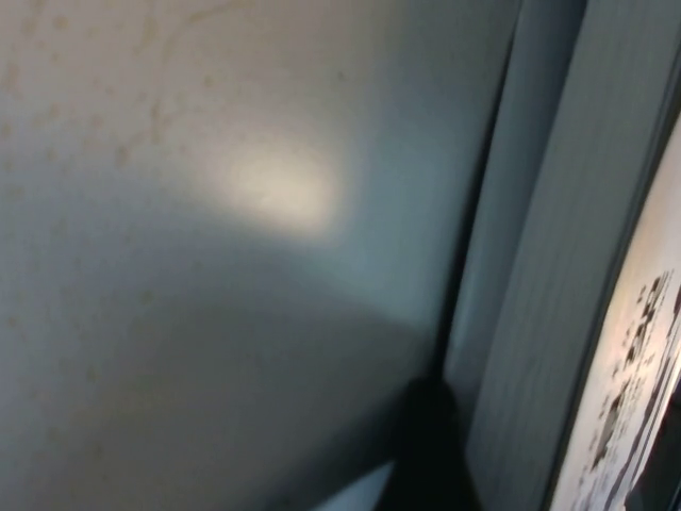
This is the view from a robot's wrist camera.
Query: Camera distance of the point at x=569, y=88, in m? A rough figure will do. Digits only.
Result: 0.09
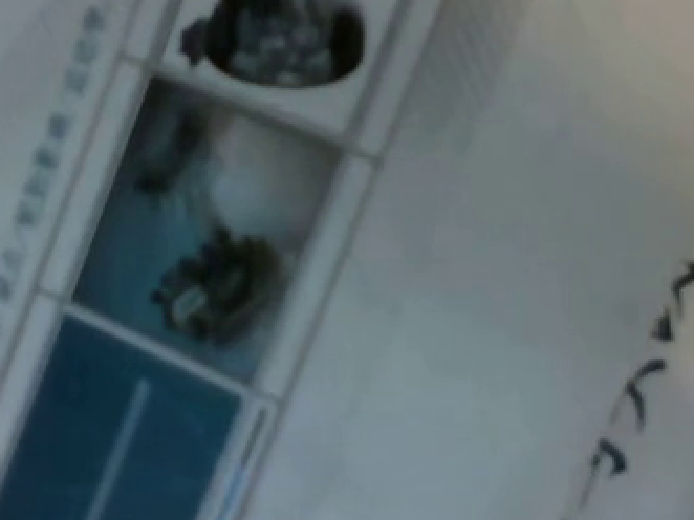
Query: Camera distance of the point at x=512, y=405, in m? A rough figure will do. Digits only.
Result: 0.12
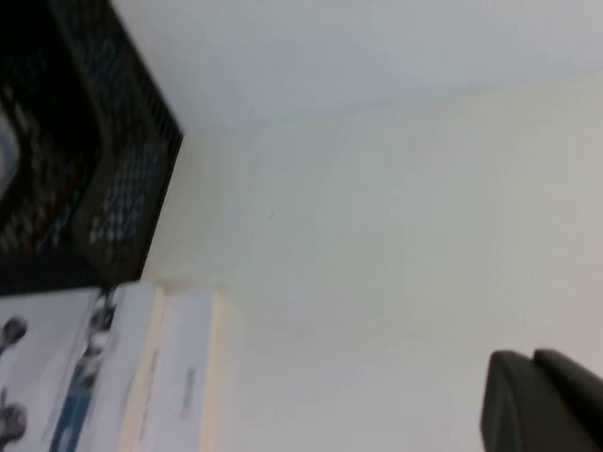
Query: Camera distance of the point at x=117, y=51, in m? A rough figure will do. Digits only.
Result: 0.56
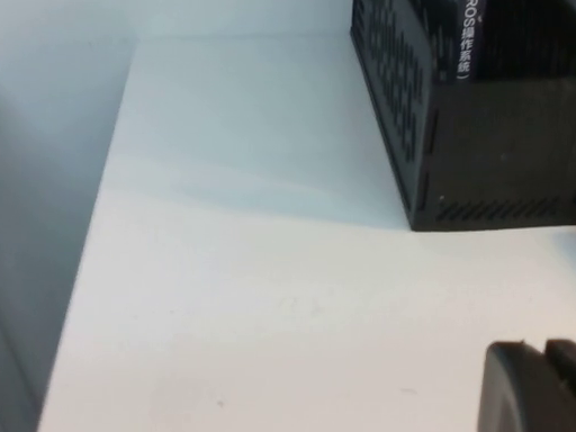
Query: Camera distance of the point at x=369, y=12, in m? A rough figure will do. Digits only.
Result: 0.49
